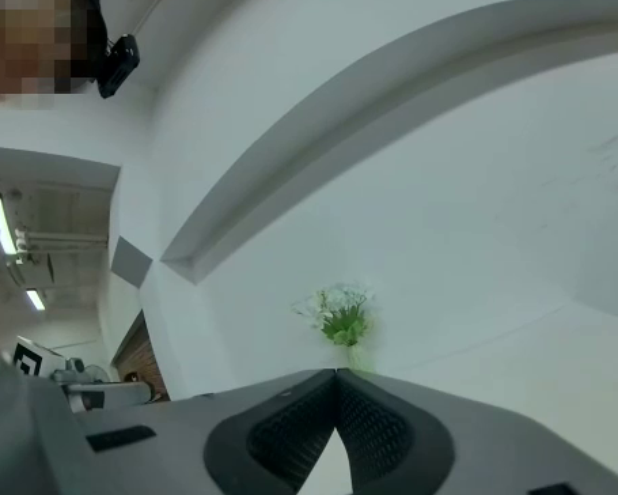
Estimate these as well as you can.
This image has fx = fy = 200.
<question>distance camera point (478, 325)
Report lengths in inches. No need to be exact. Format: JSON</question>
<answer>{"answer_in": 14}</answer>
<question>Estimate the camera's range to point (492, 369). Report lengths in inches. No need to be exact. Format: JSON</question>
<answer>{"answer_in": 13}</answer>
<question>How much distance lies between point (333, 182) and point (478, 325), point to point, in inches? No need to be exact. Format: JSON</question>
<answer>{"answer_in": 22}</answer>
